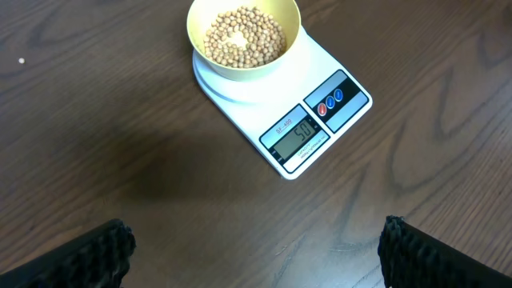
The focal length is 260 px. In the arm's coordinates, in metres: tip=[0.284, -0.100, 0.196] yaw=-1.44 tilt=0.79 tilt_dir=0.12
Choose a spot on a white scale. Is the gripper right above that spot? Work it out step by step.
White scale: at (292, 109)
Where the gripper would land: (254, 234)
Error right in the image ≈ 0.042 m
Error up in the image ≈ 0.142 m
Image right, in the arm's axes = (cos(yaw), sin(yaw)) = (cos(-1.44), sin(-1.44)) = (0.130, -0.991)
Image up, in the arm's axes = (-sin(yaw), cos(yaw)) = (0.991, 0.130)
Move = error right * image right + error up * image up = 0.042 * (0.130, -0.991) + 0.142 * (0.991, 0.130) = (0.146, -0.023) m
Target = tip + move = (0.284, -0.100) + (0.146, -0.023) = (0.430, -0.123) m
Length of the move = sqrt(0.146^2 + (-0.023)^2) = 0.148 m
Lined up (within 0.02 m)? 0.148 >= 0.02, so no
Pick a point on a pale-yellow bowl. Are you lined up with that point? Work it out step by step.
Pale-yellow bowl: at (196, 30)
Where the gripper would land: (254, 234)
Error right in the image ≈ -0.067 m
Error up in the image ≈ 0.207 m
Image right, in the arm's axes = (cos(yaw), sin(yaw)) = (cos(-1.44), sin(-1.44)) = (0.130, -0.991)
Image up, in the arm's axes = (-sin(yaw), cos(yaw)) = (0.991, 0.130)
Move = error right * image right + error up * image up = -0.067 * (0.130, -0.991) + 0.207 * (0.991, 0.130) = (0.196, 0.093) m
Target = tip + move = (0.284, -0.100) + (0.196, 0.093) = (0.480, -0.007) m
Length of the move = sqrt(0.196^2 + 0.093^2) = 0.217 m
Lined up (within 0.02 m)? 0.217 >= 0.02, so no
